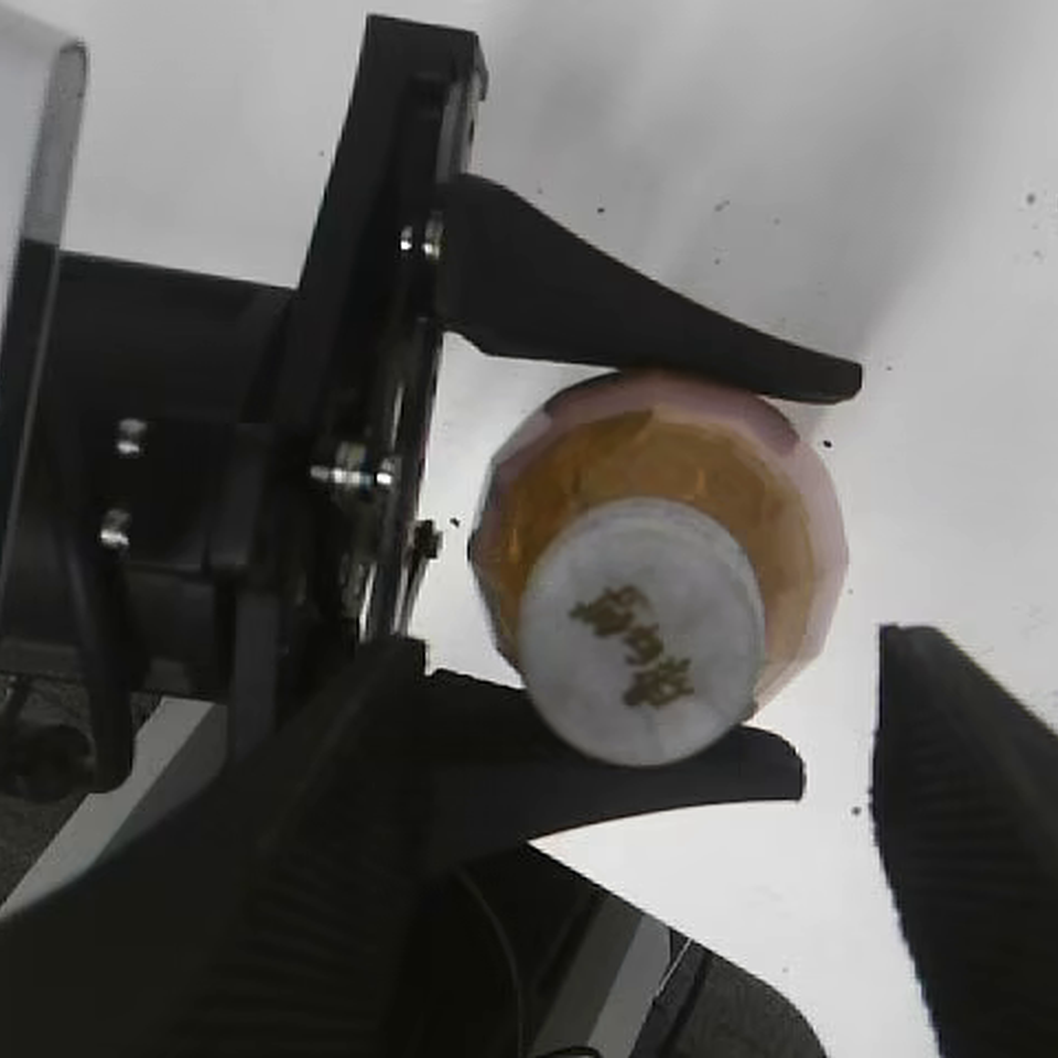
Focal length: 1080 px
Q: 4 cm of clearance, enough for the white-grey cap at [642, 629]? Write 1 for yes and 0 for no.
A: 1
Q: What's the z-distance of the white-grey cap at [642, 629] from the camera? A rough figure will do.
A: 12 cm
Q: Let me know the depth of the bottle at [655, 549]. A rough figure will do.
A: 12 cm
